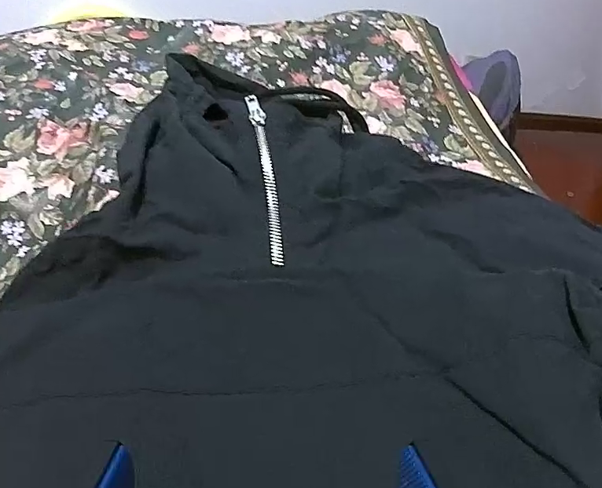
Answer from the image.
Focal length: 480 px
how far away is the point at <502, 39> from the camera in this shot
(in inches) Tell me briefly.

The distance between the lens and the point at <502, 39> is 60.8in.

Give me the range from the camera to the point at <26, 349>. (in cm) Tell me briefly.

The point at <26, 349> sits 25.7cm from the camera.

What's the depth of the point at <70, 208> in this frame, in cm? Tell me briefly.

From where the picture was taken, the point at <70, 208> is about 39.3cm away.

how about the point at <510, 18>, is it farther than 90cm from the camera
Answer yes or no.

yes

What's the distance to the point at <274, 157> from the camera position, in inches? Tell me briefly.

Seen from the camera, the point at <274, 157> lies at a depth of 12.2in.

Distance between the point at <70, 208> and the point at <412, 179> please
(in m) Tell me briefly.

The actual distance between the point at <70, 208> and the point at <412, 179> is close to 0.286m.

